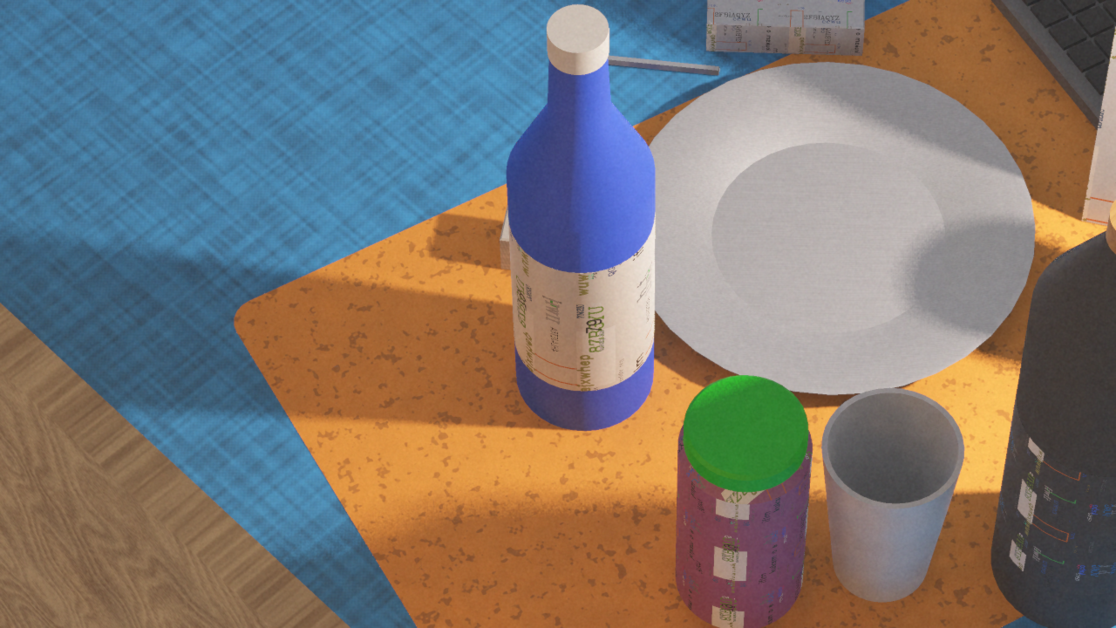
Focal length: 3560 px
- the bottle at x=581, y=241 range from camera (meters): 1.8
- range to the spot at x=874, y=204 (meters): 2.0
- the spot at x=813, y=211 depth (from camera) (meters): 2.0
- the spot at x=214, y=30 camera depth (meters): 2.1
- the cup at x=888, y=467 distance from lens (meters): 1.9
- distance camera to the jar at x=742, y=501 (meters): 1.8
